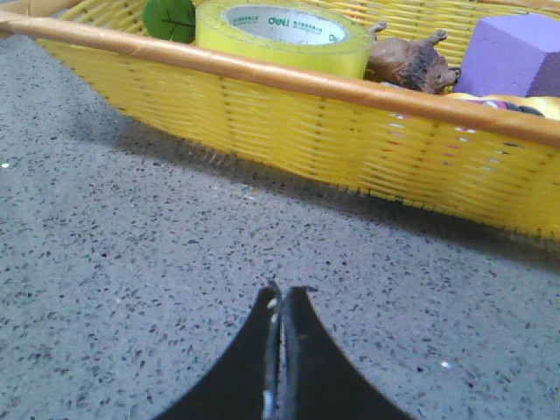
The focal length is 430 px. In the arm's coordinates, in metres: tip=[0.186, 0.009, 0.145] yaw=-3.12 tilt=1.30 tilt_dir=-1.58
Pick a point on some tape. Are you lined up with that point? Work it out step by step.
Tape: pixel (298, 35)
Going straight down, the gripper lands at: (274, 399)
Error right in the picture ≈ 0.015 m
Error up in the picture ≈ 0.240 m
Picture right, in the arm's axes = (cos(yaw), sin(yaw)) = (cos(-3.12), sin(-3.12)) = (-1.000, -0.022)
Picture up, in the arm's axes = (-sin(yaw), cos(yaw)) = (0.022, -1.000)
Move = error right × picture right + error up × picture up = 0.015 × (-1.000, -0.022) + 0.240 × (0.022, -1.000) = (-0.010, -0.240) m
New position = tip + move = (0.186, 0.009) + (-0.010, -0.240) = (0.176, -0.231) m
Distance to move = √((-0.010)² + (-0.240)²) = 0.240 m
Lined up (within 0.02 m)? 0.240 ≥ 0.02, so no
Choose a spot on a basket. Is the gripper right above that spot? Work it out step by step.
Basket: pixel (481, 164)
Going straight down, the gripper lands at: (274, 399)
Error right in the picture ≈ 0.081 m
Error up in the picture ≈ 0.071 m
Picture right, in the arm's axes = (cos(yaw), sin(yaw)) = (cos(-3.12), sin(-3.12)) = (-1.000, -0.022)
Picture up, in the arm's axes = (-sin(yaw), cos(yaw)) = (0.022, -1.000)
Move = error right × picture right + error up × picture up = 0.081 × (-1.000, -0.022) + 0.071 × (0.022, -1.000) = (-0.079, -0.073) m
New position = tip + move = (0.186, 0.009) + (-0.079, -0.073) = (0.107, -0.064) m
Distance to move = √((-0.079)² + (-0.073)²) = 0.108 m
Lined up (within 0.02 m)? 0.108 ≥ 0.02, so no
